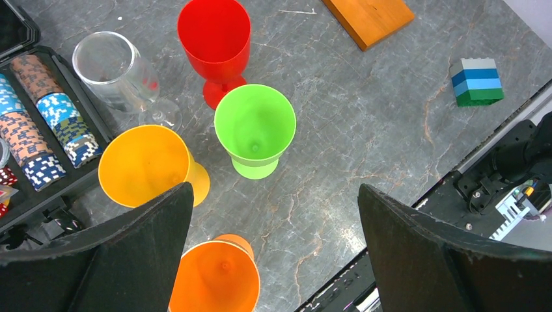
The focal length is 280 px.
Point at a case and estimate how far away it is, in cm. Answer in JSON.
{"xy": [45, 205], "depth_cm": 35.5}
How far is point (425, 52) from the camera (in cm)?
52.1
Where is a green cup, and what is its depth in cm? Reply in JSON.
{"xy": [256, 121], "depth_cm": 36.5}
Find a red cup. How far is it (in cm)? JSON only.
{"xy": [213, 27], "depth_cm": 35.0}
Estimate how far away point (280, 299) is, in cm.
40.8
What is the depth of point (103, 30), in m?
0.469
